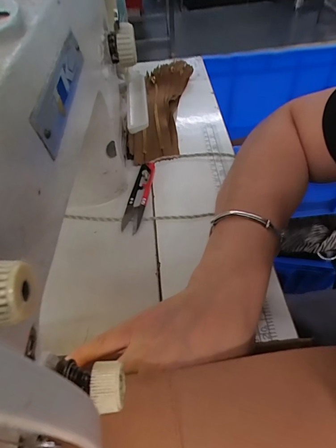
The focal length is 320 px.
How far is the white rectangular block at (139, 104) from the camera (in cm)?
39.2
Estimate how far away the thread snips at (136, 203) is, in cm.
37.5
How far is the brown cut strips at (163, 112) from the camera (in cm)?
47.8
